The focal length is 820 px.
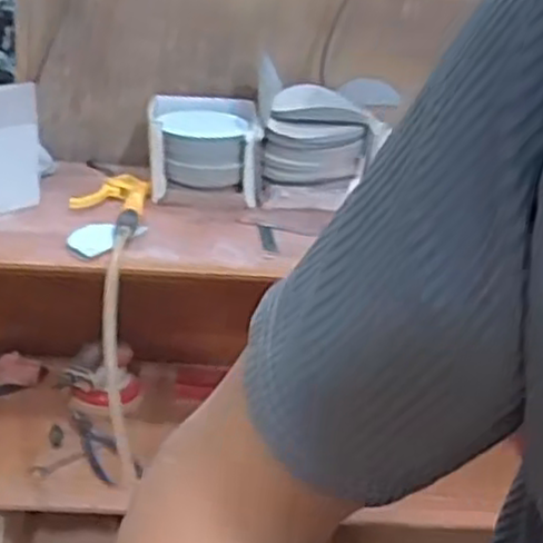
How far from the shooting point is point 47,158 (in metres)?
1.087

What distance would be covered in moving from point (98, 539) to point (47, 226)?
49.5 cm

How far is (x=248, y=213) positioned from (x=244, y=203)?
18mm

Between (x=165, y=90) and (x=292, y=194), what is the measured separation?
0.839ft

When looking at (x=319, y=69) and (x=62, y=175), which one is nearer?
(x=62, y=175)

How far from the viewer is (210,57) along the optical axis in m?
1.154

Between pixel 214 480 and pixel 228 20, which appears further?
pixel 228 20

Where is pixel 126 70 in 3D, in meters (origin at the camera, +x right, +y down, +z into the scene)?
(-0.202, -0.271, 1.132)

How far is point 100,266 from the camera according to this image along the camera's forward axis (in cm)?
84.7

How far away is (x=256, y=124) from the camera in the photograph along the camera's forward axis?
1057 mm

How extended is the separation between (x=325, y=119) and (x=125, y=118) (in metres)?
0.290

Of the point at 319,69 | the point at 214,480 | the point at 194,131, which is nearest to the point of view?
the point at 214,480

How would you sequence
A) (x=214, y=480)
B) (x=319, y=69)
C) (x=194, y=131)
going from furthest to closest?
(x=319, y=69) > (x=194, y=131) > (x=214, y=480)

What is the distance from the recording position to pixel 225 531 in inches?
11.41

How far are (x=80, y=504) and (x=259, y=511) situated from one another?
713mm

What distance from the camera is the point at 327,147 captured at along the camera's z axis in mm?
1047

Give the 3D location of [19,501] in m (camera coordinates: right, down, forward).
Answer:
(-0.308, 0.280, 0.947)

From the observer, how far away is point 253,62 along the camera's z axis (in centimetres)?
116.8

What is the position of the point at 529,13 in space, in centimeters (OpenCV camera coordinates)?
(6.0, -6.0, 21.4)

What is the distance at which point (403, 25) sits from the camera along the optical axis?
1.171 m

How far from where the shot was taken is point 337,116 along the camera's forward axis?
106.1cm

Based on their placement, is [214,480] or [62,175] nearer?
[214,480]

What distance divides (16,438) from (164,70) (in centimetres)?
54.1
